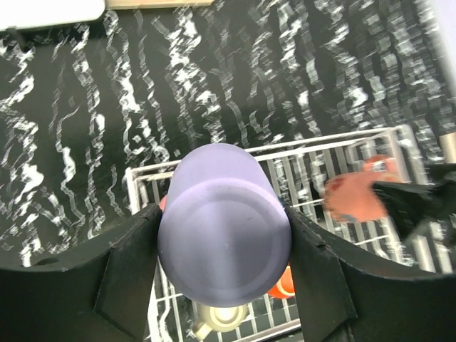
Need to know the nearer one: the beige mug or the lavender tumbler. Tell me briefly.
the lavender tumbler
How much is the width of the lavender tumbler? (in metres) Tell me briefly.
I'd estimate 0.055 meters.
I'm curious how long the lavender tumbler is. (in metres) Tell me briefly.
0.085 meters, roughly.
